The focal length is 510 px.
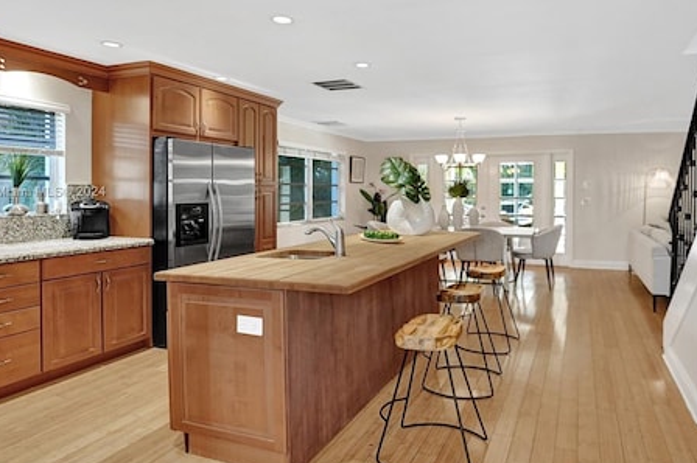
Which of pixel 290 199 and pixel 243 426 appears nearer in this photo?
pixel 243 426

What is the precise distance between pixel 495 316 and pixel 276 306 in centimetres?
352

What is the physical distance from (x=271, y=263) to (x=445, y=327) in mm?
975

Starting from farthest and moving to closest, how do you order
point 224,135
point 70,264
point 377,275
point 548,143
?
point 548,143 > point 224,135 > point 70,264 > point 377,275

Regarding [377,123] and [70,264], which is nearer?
[70,264]

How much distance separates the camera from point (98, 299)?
402 cm

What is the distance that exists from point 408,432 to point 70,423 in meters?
1.89

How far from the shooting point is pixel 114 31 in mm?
3481

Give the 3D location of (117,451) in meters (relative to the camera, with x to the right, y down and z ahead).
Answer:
(-1.12, 1.08, 2.76)

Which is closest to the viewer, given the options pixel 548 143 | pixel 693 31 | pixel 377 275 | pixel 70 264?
pixel 377 275

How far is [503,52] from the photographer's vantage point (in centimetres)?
365

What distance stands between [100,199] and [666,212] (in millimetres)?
7692

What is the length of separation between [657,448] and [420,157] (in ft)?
24.7

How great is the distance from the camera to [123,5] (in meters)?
2.99

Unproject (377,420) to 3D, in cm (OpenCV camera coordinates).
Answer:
(18, 106, 296)

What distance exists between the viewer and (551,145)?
834 cm

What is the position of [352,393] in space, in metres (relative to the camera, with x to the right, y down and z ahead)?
(0.04, 0.92, 3.00)

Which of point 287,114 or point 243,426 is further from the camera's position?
point 287,114

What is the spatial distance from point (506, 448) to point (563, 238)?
6535 mm

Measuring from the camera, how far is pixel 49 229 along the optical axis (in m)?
4.32

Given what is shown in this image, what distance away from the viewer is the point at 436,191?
9474 millimetres

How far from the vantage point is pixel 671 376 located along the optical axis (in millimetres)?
3418

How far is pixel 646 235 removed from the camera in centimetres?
620
